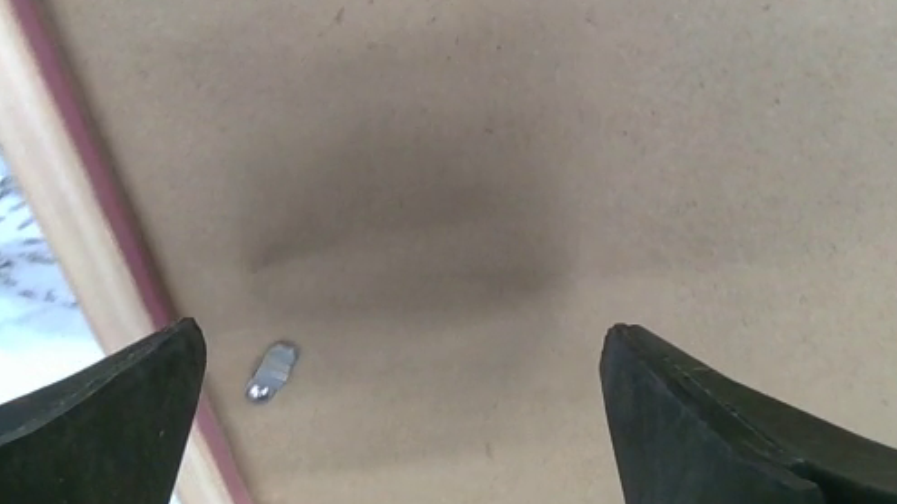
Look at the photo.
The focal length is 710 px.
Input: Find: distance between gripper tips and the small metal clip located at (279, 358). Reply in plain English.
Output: About 0.053 m straight-line.
